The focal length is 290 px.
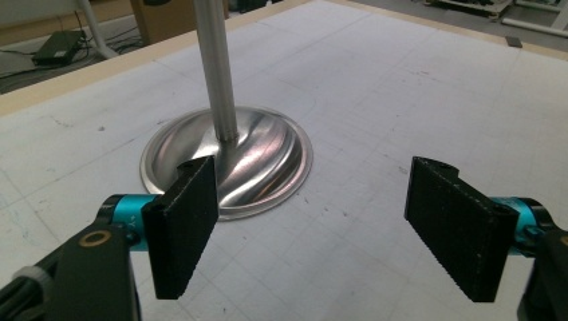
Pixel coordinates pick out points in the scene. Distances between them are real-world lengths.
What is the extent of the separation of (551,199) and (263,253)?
0.784ft

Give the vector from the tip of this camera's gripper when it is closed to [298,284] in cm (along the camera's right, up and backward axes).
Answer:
(-0.1, -7.0, -6.5)

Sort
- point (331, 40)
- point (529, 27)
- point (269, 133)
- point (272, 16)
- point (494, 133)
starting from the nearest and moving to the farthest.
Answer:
point (269, 133) → point (494, 133) → point (331, 40) → point (272, 16) → point (529, 27)

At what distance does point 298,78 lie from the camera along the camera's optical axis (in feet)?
1.21

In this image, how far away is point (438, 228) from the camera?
8.9cm

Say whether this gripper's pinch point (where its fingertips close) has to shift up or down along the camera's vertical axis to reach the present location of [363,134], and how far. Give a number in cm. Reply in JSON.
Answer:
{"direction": "up", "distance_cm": 3.2}

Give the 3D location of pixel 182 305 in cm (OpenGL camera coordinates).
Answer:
(-5.7, -8.4, -16.5)

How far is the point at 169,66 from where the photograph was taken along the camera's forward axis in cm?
38.1

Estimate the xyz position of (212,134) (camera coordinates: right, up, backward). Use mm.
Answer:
(-64, 23, -266)

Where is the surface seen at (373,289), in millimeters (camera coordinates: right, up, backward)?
(55, -80, -176)

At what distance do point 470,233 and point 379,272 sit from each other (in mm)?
122

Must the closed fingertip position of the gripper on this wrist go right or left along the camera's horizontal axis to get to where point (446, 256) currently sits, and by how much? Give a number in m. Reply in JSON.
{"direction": "right", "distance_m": 0.038}

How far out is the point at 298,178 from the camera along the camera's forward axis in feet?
0.78

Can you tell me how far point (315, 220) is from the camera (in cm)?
21.2

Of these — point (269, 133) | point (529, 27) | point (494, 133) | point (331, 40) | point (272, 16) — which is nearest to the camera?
point (269, 133)

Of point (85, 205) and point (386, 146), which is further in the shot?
point (386, 146)

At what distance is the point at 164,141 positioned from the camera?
0.855ft

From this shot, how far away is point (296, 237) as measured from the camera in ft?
0.66

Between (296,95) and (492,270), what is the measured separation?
0.29 metres

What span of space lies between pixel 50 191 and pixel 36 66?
6.409 ft

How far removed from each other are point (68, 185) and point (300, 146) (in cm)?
19.2

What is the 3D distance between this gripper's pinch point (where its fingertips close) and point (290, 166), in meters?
0.13

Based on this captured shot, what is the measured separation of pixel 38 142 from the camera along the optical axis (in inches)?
10.32

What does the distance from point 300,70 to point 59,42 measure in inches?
81.10

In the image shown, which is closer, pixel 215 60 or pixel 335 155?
pixel 215 60

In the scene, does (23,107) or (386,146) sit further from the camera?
(23,107)

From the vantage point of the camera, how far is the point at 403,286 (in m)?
0.18
